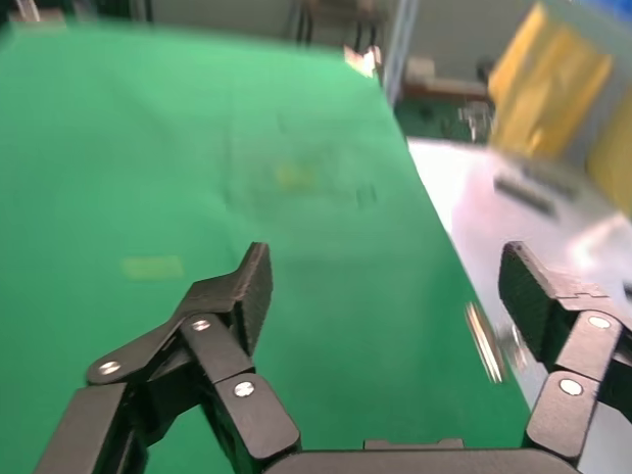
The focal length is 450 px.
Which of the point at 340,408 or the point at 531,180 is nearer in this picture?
the point at 340,408

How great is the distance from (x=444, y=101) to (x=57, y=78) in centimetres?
235.8

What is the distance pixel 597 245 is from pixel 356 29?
6.325 ft

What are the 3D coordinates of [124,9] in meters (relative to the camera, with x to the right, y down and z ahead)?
(-0.879, -1.050, 2.150)

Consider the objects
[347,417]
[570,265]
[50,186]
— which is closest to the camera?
[347,417]

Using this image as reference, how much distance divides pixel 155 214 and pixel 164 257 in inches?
2.47

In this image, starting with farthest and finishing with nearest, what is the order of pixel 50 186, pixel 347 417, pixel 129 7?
pixel 129 7
pixel 50 186
pixel 347 417

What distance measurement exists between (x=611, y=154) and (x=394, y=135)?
49.8 cm

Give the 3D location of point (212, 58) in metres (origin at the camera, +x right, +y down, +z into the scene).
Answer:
(-0.167, -0.293, 0.753)

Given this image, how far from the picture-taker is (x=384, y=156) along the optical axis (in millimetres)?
622

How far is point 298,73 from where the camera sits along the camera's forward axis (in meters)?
0.76

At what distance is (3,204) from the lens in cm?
46.0

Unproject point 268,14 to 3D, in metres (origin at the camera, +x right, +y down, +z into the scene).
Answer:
(-0.233, -1.102, 2.241)

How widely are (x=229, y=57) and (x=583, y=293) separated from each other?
2.493 feet

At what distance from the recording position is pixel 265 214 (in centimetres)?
50.1

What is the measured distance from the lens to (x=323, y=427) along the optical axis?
342 mm

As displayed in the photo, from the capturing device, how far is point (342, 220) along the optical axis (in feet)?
1.68

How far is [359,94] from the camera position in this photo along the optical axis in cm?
74.7

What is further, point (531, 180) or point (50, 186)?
point (531, 180)

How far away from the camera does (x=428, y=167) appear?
2.588 feet

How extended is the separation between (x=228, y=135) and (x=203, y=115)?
54 mm

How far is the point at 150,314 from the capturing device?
1.289ft

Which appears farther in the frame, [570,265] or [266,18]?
[266,18]
